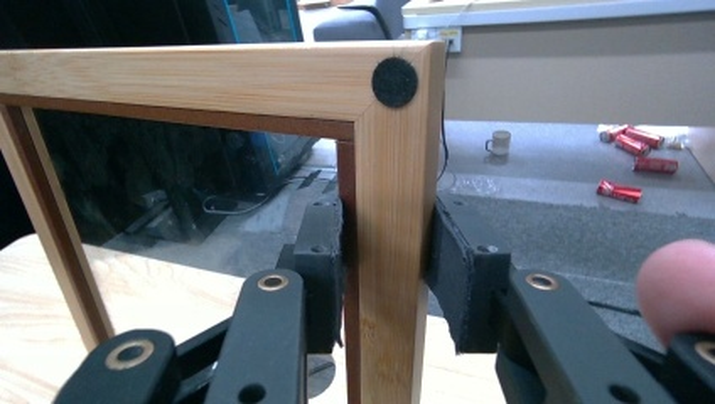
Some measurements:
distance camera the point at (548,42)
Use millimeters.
I'd say 1196 mm.
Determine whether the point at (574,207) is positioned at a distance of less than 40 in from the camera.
No
